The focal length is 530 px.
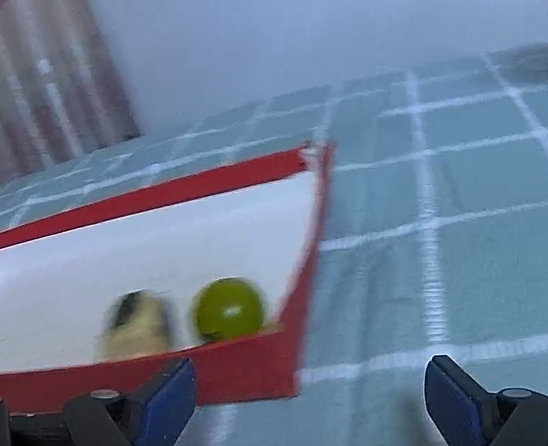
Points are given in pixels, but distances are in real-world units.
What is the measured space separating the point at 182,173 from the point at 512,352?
383mm

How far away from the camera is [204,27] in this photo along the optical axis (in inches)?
48.03

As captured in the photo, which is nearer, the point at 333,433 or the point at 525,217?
the point at 333,433

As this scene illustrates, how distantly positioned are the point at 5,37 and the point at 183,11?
46.4 centimetres

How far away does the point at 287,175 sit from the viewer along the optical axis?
1.205 feet

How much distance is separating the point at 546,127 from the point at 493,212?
5.03 inches

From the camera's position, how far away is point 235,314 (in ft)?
0.759

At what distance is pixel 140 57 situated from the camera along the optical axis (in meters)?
1.346

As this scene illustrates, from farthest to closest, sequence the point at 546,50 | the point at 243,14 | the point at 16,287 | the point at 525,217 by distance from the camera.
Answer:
the point at 243,14 → the point at 546,50 → the point at 16,287 → the point at 525,217

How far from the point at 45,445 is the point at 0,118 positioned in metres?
1.269

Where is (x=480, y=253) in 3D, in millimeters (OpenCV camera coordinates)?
(101, 15, 252)

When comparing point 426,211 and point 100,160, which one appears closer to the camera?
point 426,211

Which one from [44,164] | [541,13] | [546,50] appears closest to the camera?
[546,50]

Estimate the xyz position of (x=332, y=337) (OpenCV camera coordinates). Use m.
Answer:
(0.026, 0.051, 0.236)

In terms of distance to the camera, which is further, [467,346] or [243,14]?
[243,14]

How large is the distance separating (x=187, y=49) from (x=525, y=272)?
118.3 cm

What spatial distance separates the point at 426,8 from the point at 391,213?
816mm

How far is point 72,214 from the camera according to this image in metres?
0.417

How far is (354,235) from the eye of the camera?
1.009 ft

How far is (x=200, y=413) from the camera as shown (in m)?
0.219

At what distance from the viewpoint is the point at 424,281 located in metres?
0.248

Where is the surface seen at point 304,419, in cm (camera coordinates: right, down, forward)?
(1.1, 7.5, 19.8)

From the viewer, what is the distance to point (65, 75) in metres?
1.345
